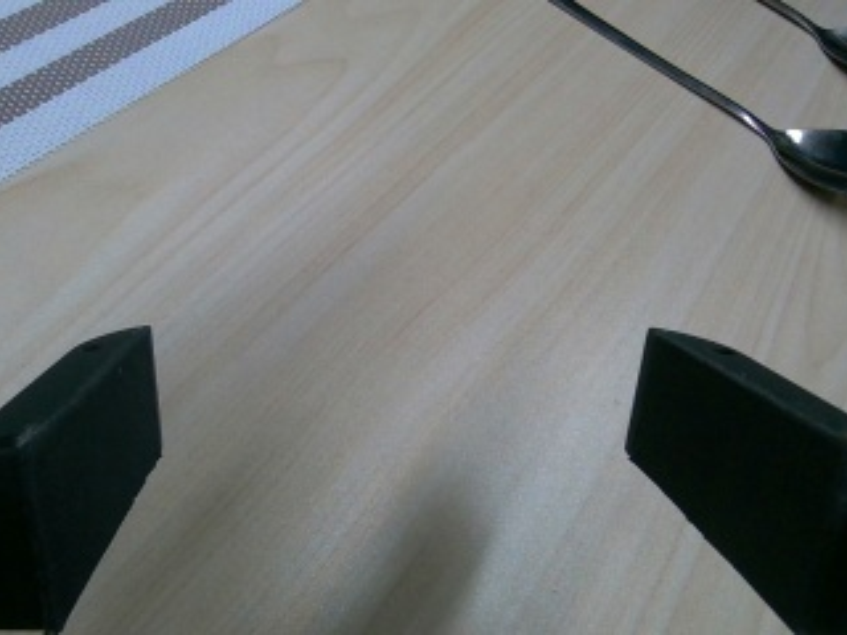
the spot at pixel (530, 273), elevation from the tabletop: 0 cm
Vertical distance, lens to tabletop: 13 cm
